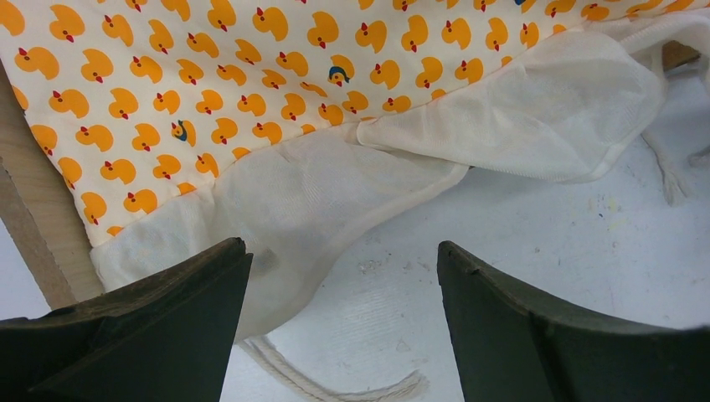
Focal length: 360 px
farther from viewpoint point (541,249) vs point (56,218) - point (541,249)
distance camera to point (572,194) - 34.0 centimetres
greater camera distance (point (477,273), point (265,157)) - point (265,157)
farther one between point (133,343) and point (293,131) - point (293,131)
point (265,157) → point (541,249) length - 27.3 centimetres
